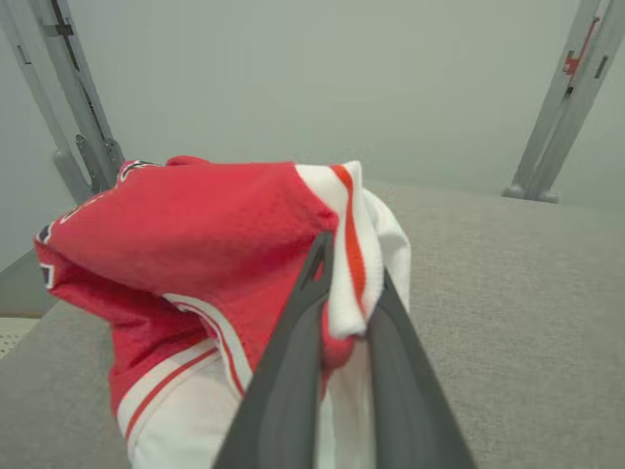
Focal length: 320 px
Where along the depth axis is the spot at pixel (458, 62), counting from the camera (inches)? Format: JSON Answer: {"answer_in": 21.0}
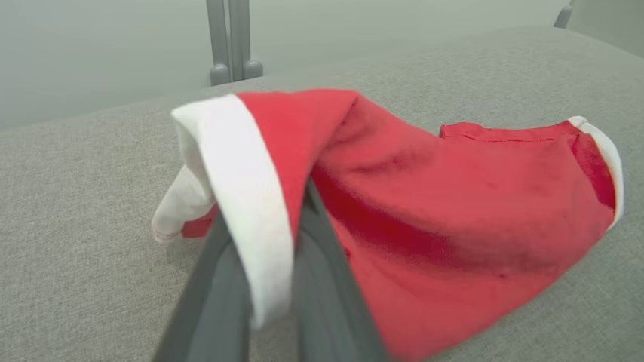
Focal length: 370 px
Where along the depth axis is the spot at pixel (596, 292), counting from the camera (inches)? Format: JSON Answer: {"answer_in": 10.9}
